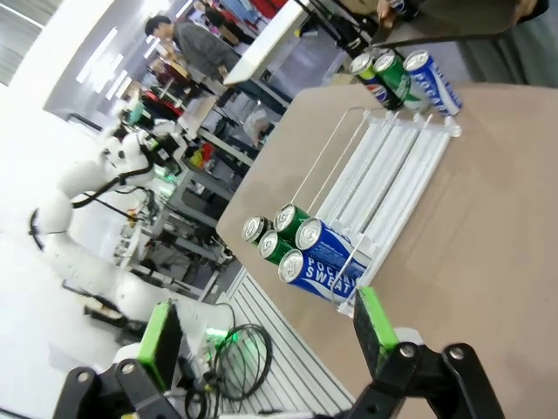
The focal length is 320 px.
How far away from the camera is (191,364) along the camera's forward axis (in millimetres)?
1040

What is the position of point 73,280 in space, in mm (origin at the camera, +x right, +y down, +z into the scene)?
(-561, 174, 725)

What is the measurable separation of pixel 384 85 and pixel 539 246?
430 millimetres

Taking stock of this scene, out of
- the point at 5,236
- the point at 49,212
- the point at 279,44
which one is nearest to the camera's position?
the point at 49,212

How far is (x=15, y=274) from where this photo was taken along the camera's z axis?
2.540 m

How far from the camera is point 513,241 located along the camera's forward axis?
34.2 centimetres

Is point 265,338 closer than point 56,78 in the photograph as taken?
Yes

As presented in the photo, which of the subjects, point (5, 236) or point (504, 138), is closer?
point (504, 138)

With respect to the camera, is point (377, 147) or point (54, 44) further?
point (54, 44)

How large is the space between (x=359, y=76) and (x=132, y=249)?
237.6cm

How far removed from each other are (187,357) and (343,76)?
7.373 ft

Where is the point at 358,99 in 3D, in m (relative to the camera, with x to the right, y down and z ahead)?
(0.207, -0.307, 0.775)

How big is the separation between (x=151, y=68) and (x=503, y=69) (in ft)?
17.046

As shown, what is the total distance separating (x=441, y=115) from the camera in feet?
1.742

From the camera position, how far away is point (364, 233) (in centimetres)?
55.3

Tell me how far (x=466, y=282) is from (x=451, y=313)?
0.047 metres

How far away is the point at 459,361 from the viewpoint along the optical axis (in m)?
0.089

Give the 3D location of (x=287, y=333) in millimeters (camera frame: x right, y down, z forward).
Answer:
(21, 312, 807)

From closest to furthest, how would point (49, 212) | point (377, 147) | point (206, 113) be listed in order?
point (377, 147), point (49, 212), point (206, 113)

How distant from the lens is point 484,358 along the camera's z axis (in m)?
0.307

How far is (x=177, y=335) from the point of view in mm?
138

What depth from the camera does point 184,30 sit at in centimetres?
213.4

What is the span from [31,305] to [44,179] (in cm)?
144.9
